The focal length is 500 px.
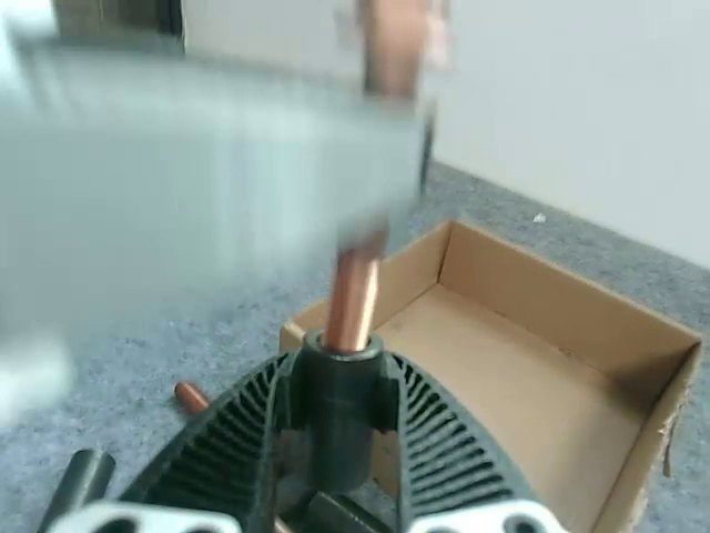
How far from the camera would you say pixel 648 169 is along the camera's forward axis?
0.407 m

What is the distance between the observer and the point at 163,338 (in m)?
0.291

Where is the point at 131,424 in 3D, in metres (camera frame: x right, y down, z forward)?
(-0.115, 0.077, 0.244)

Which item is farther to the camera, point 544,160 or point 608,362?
point 544,160

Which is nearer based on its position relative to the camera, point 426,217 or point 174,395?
point 174,395

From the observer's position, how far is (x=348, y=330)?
0.352 feet

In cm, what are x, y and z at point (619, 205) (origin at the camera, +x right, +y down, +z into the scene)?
(21.7, -5.3, 43.3)

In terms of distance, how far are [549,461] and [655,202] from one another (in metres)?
0.266

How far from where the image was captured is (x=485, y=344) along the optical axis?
31.2cm

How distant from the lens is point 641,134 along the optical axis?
39.9cm

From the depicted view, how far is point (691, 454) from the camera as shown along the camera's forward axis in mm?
264

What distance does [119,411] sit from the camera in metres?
0.249

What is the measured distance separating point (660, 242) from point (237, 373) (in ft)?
1.187

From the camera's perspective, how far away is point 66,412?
245mm

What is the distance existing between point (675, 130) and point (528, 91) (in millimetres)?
120

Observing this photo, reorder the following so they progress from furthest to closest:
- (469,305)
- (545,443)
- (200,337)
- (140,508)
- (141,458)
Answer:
1. (469,305)
2. (200,337)
3. (545,443)
4. (141,458)
5. (140,508)

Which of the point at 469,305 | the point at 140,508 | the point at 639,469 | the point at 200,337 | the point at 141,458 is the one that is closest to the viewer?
the point at 140,508

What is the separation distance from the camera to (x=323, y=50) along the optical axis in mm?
559

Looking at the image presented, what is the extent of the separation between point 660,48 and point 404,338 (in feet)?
0.942

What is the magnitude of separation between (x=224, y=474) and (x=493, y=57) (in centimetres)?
44.3

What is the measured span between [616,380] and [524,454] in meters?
0.089

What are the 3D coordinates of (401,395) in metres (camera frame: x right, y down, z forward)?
(0.007, 0.027, 0.106)

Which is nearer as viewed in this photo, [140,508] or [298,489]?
[140,508]
